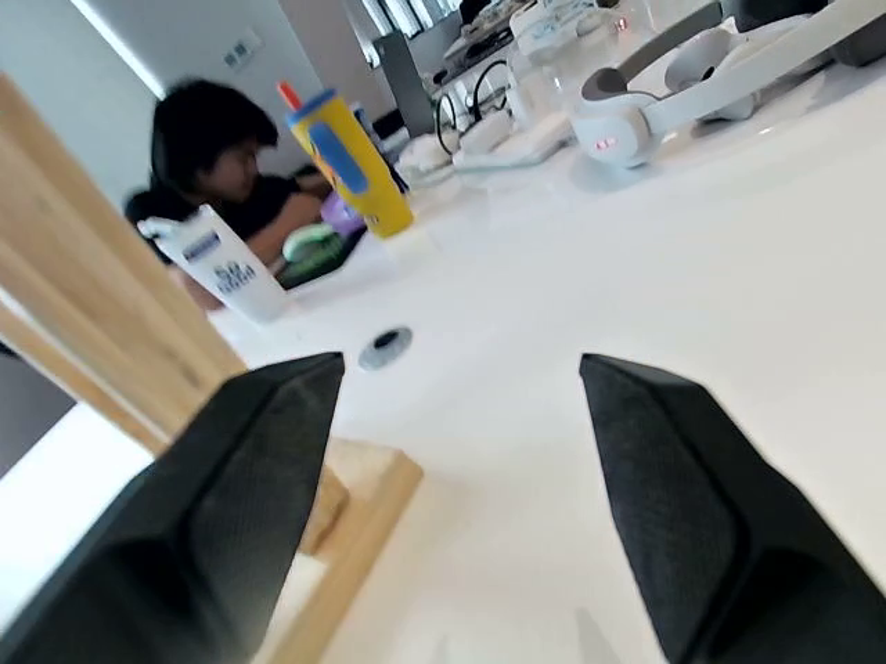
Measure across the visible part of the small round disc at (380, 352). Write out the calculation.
Physical size: about 5.4 cm
Edge pixels: (365, 368), (406, 327)
Apparent size = sqrt((406 - 365)^2 + (368 - 327)^2) = 58 px
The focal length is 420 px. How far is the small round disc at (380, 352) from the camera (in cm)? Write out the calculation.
Depth = focal length * physical size / apparent size = 420 * 5.4 / 58 = 39.1 cm
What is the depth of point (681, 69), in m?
0.410
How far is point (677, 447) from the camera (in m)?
0.063
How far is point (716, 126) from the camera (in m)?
0.371
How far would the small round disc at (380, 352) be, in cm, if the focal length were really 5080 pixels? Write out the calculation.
Depth = focal length * physical size / apparent size = 5080 * 5.4 / 58 = 473.0 cm
